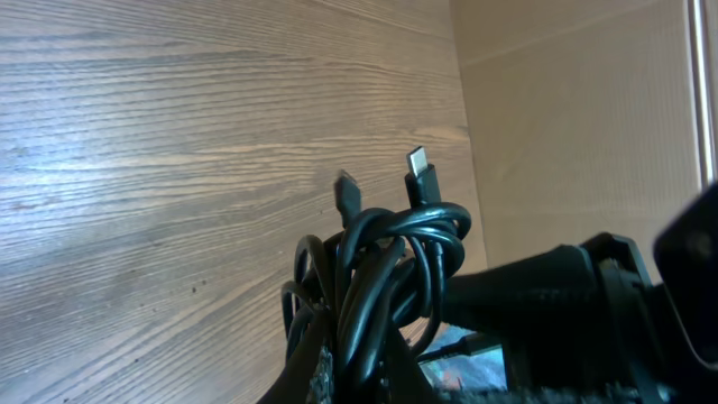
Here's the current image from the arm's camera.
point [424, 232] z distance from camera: 11.6 centimetres.
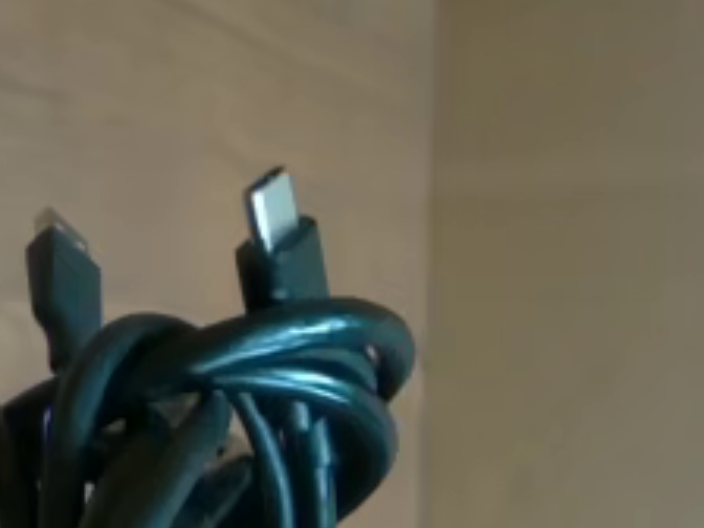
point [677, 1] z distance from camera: 94.1 centimetres.
